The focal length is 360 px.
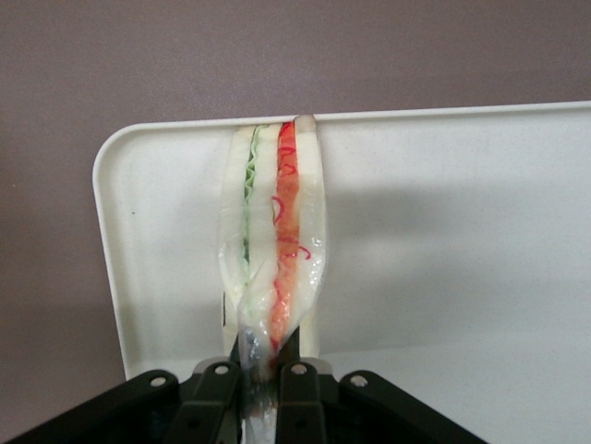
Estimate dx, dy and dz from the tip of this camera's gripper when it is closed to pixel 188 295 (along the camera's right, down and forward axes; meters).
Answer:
(-0.059, -0.008, 0.070)

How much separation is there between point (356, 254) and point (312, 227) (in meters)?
0.067

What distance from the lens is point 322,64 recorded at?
0.204 metres

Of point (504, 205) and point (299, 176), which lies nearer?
point (299, 176)

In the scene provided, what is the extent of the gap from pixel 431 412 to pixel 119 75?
22.7 centimetres

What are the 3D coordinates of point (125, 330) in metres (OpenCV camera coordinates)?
(-0.114, 0.068, 0.234)

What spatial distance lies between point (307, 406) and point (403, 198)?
153 mm

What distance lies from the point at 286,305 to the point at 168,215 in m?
0.111

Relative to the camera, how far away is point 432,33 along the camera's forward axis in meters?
0.199

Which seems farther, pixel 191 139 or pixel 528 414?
pixel 528 414

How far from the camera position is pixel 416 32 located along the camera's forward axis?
0.199m

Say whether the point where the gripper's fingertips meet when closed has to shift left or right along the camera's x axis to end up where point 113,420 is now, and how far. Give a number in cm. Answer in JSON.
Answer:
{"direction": "left", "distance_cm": 3.6}

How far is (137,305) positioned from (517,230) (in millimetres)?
247

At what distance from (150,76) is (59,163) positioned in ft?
0.260

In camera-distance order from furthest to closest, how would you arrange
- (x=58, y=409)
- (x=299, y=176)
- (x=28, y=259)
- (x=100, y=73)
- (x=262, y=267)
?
1. (x=58, y=409)
2. (x=28, y=259)
3. (x=100, y=73)
4. (x=299, y=176)
5. (x=262, y=267)

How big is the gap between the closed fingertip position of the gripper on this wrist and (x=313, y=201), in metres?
0.069

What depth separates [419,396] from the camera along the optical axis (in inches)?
9.69

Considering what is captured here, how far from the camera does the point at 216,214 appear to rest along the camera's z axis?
0.726 ft

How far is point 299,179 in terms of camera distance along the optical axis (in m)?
0.181

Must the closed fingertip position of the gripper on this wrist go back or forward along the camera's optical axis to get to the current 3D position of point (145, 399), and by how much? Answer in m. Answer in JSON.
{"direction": "back", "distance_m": 0.062}

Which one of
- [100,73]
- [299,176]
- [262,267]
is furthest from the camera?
[100,73]

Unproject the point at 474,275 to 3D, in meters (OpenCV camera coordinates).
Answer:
(0.112, 0.031, 0.227)

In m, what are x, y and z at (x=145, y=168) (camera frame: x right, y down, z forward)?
(-0.092, -0.035, 0.216)

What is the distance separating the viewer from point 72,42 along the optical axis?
0.673 feet

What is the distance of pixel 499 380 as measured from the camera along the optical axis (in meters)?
0.242

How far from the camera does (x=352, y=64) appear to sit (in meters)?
0.203

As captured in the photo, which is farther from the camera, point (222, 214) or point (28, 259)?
point (28, 259)
